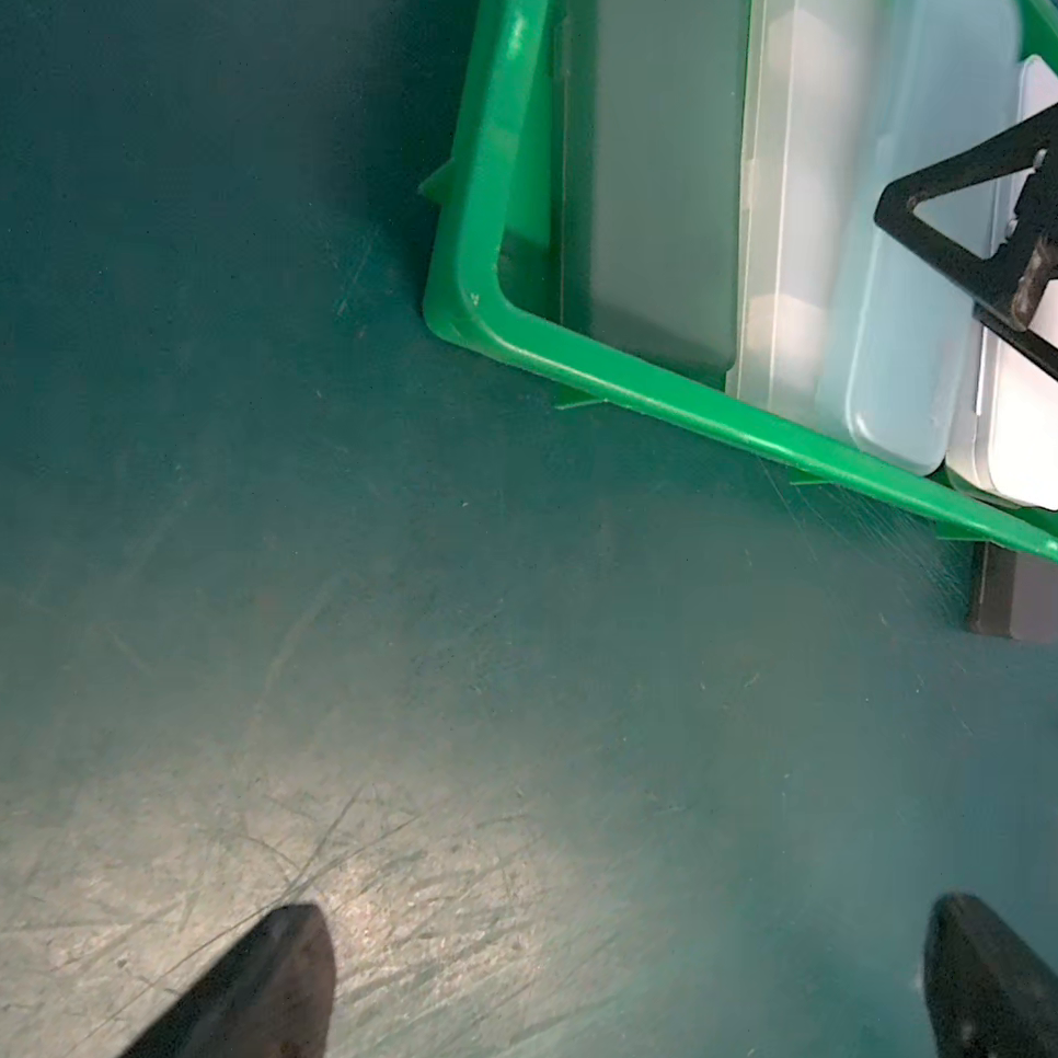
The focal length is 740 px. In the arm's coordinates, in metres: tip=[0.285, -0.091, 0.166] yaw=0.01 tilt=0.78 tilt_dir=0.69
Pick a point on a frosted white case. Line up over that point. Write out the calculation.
Frosted white case: pixel (812, 158)
Going straight down, the gripper lands at: (323, 653)
Error right in the image ≈ 0.184 m
Error up in the image ≈ 0.166 m
Image right, in the arm's axes = (cos(yaw), sin(yaw)) = (cos(0.01), sin(0.01)) = (1.000, 0.010)
Image up, in the arm's axes = (-sin(yaw), cos(yaw)) = (-0.010, 1.000)
Move = error right * image right + error up * image up = 0.184 * (1.000, 0.010) + 0.166 * (-0.010, 1.000) = (0.182, 0.168) m
Goal = tip + move = (0.285, -0.091) + (0.182, 0.168) = (0.467, 0.077) m
Distance to move = sqrt(0.182^2 + 0.168^2) = 0.248 m
Already lined up (within 0.02 m)? 0.248 >= 0.02, so no
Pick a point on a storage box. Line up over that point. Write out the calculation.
Storage box: pixel (497, 124)
Going straight down, the gripper lands at: (323, 653)
Error right in the image ≈ 0.025 m
Error up in the image ≈ 0.128 m
Image right, in the arm's axes = (cos(yaw), sin(yaw)) = (cos(0.01), sin(0.01)) = (1.000, 0.010)
Image up, in the arm's axes = (-sin(yaw), cos(yaw)) = (-0.010, 1.000)
Move = error right * image right + error up * image up = 0.025 * (1.000, 0.010) + 0.128 * (-0.010, 1.000) = (0.024, 0.128) m
Goal = tip + move = (0.285, -0.091) + (0.024, 0.128) = (0.309, 0.037) m
Distance to move = sqrt(0.024^2 + 0.128^2) = 0.130 m
Already lined up (within 0.02 m)? 0.130 >= 0.02, so no
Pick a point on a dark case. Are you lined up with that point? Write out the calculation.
Dark case: pixel (654, 65)
Going straight down, the gripper lands at: (323, 653)
Error right in the image ≈ 0.101 m
Error up in the image ≈ 0.177 m
Image right, in the arm's axes = (cos(yaw), sin(yaw)) = (cos(0.01), sin(0.01)) = (1.000, 0.010)
Image up, in the arm's axes = (-sin(yaw), cos(yaw)) = (-0.010, 1.000)
Move = error right * image right + error up * image up = 0.101 * (1.000, 0.010) + 0.177 * (-0.010, 1.000) = (0.099, 0.178) m
Goal = tip + move = (0.285, -0.091) + (0.099, 0.178) = (0.384, 0.087) m
Distance to move = sqrt(0.099^2 + 0.178^2) = 0.204 m
Lined up (within 0.02 m)? 0.204 >= 0.02, so no
